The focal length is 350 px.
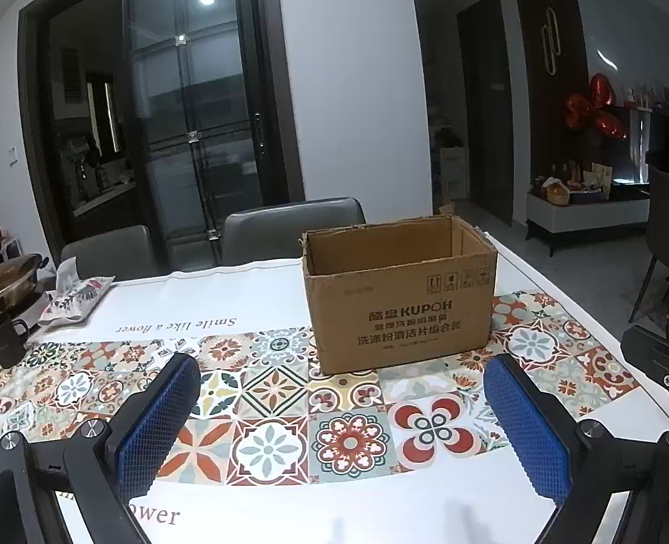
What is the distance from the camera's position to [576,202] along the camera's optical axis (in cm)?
198.1

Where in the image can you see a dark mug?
(4, 340)

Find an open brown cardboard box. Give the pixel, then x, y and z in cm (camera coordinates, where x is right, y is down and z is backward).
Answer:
(399, 295), at (7.4, 2.7, -38.9)

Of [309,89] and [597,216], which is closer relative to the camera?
[309,89]

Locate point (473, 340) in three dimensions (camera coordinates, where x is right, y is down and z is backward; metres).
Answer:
(0.188, 0.095, -0.435)

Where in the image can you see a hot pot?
[1,289]

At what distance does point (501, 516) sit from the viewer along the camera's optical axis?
228mm

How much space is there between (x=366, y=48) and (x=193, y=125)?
0.88 m

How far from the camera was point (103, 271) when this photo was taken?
87.4cm

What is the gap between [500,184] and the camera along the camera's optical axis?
2.87 m

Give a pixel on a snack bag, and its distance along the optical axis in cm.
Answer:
(74, 298), 62.5 cm

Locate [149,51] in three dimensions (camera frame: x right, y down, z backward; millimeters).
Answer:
(-922, -1067, -1255)

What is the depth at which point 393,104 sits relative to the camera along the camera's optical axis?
4.485 feet

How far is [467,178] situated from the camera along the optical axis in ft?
11.59

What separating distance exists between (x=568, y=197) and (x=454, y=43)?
225.2 centimetres

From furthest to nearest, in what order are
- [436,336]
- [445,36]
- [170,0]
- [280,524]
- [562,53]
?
[445,36] → [562,53] → [170,0] → [436,336] → [280,524]

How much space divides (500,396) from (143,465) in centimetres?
10.6

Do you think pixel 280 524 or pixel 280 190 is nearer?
pixel 280 524

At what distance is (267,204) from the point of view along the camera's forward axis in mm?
1614

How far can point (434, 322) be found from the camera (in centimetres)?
41.2

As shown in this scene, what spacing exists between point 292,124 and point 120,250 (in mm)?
886
